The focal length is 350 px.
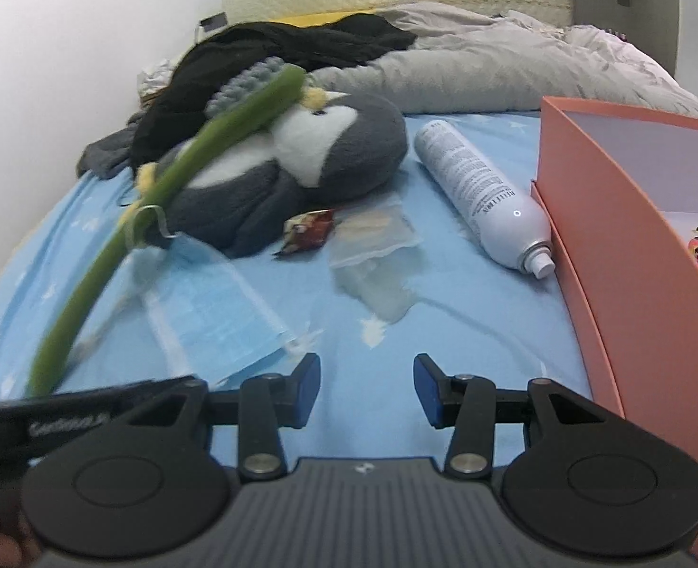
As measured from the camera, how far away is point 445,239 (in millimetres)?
303

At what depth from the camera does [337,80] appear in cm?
48.9

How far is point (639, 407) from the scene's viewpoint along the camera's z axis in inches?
4.67

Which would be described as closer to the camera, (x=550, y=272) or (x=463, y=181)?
(x=550, y=272)

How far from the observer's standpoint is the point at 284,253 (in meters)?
0.327

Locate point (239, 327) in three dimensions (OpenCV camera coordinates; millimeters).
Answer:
(-88, 34, 271)

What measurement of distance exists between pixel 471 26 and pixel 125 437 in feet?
3.568

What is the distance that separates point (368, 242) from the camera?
11.45 inches

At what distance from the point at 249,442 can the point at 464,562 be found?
4.6 centimetres

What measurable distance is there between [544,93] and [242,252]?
499 mm

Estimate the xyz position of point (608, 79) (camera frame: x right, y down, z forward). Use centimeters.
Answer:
(45.0, -35.9, 41.3)

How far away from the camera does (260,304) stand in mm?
287

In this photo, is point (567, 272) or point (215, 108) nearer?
point (567, 272)

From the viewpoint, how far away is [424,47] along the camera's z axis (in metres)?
0.666

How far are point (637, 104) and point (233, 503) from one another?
2.380ft

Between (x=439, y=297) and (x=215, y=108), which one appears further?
(x=215, y=108)

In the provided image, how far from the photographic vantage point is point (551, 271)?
0.759 ft

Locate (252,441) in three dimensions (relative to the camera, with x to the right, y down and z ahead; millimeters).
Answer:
(-20, 32, 64)

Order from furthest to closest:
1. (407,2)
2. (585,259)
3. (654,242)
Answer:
(407,2) → (585,259) → (654,242)

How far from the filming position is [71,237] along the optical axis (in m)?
0.487

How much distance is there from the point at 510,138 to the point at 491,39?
1.470 feet

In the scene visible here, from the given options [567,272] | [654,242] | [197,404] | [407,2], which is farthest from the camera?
[407,2]

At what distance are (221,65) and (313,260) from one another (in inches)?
15.87
